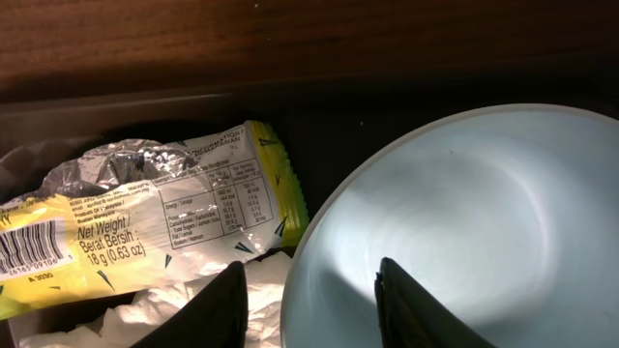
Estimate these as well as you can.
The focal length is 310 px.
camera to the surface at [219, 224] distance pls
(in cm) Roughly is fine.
11 cm, roughly.
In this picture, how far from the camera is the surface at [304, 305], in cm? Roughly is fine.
Depth: 10 cm.
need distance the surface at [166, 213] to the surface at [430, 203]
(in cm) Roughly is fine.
About 10 cm.
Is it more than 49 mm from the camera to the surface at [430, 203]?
Yes.
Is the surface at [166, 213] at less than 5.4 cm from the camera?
No.
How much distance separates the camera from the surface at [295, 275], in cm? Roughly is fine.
It's roughly 10 cm from the lens.
